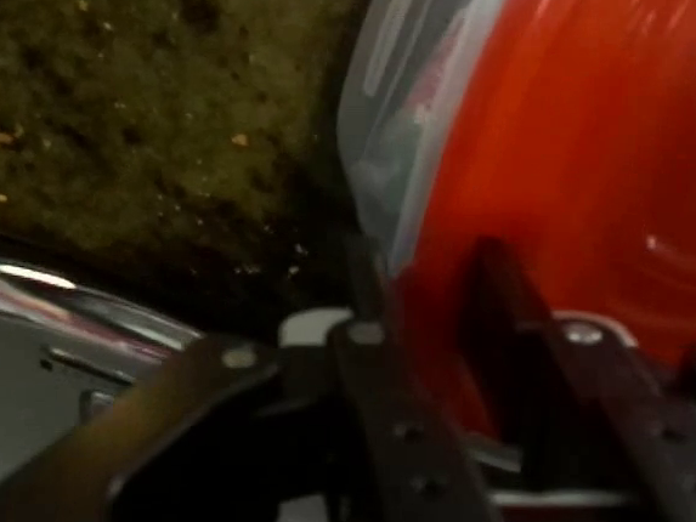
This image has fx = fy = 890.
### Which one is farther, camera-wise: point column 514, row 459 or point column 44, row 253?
point column 44, row 253

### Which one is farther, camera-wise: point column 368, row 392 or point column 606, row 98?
point column 606, row 98

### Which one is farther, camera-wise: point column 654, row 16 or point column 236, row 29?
point column 236, row 29

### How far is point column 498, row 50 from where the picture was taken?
149 millimetres

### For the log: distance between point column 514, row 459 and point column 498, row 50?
66 millimetres

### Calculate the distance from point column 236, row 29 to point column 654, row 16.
119 millimetres

